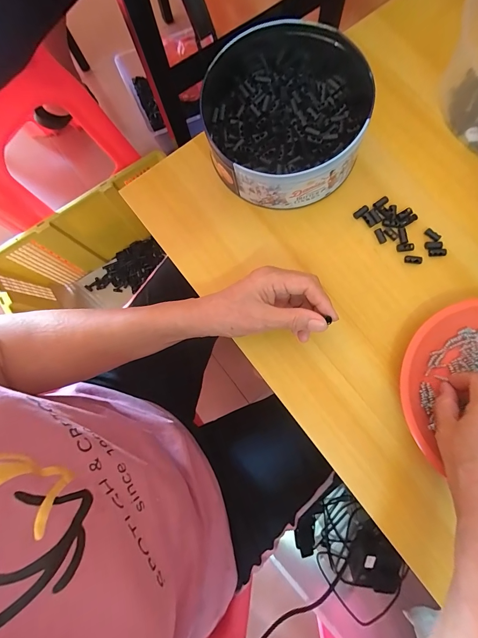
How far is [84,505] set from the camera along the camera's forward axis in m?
0.210

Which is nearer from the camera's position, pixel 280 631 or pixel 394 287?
pixel 394 287

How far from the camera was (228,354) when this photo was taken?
93.3cm

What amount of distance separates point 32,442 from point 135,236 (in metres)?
0.769

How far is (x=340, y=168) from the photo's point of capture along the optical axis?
324 millimetres

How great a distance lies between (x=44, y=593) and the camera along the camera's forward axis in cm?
17.1

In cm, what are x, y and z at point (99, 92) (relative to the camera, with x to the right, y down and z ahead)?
(-51.2, -84.4, 113.2)

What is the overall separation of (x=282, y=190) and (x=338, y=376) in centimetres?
21.4

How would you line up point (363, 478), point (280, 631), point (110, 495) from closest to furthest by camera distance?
point (110, 495), point (363, 478), point (280, 631)

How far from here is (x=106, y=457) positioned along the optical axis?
259 mm

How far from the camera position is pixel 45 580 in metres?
0.173

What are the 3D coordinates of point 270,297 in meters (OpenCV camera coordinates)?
(0.032, -0.022, 0.301)

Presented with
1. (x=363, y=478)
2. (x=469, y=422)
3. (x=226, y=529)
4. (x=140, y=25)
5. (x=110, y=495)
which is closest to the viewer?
(x=110, y=495)

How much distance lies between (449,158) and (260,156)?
0.239 m

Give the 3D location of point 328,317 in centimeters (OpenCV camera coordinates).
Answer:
(8.9, -0.3, 30.2)

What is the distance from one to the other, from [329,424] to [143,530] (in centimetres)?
19.8

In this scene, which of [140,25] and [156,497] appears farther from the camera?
[140,25]

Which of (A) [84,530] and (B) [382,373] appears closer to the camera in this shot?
(A) [84,530]

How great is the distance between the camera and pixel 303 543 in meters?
0.563

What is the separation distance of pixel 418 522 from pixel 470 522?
0.110 metres

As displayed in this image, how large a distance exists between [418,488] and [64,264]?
89.1 centimetres

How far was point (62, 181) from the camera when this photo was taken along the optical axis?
1.031 meters

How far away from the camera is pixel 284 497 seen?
464 mm
